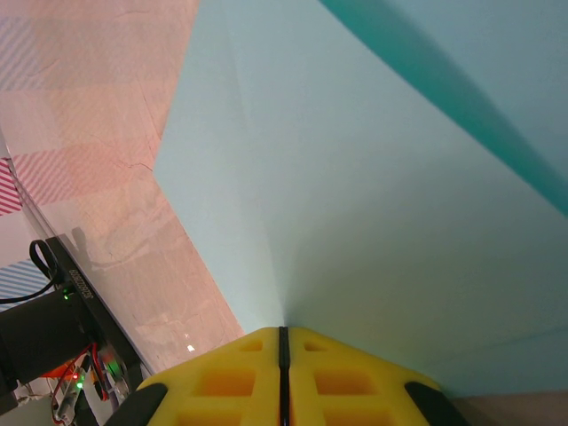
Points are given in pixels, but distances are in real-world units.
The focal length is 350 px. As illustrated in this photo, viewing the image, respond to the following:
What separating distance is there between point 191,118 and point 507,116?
3.00 inches

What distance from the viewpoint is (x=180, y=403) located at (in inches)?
2.23

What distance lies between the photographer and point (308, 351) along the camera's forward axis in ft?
0.244

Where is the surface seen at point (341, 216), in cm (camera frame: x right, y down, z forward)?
(1.2, 0.0, 6.8)

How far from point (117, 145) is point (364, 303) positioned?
0.122 meters

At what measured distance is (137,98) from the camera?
0.117 m

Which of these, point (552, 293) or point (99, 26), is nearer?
point (552, 293)

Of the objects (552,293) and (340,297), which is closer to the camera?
(552,293)

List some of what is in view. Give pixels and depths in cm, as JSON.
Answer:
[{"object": "sheet", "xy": [373, 196], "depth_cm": 6.1}]

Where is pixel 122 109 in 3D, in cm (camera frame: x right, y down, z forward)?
(-5.8, -3.9, 12.9)

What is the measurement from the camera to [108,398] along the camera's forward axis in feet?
1.025

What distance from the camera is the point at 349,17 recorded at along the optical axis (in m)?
0.054

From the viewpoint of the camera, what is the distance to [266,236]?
0.088 m

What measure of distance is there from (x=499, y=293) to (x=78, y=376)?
0.370 metres

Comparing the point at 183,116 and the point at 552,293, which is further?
the point at 183,116

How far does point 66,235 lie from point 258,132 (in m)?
0.301

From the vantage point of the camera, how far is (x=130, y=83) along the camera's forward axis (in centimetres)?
11.8

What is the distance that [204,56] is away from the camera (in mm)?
83
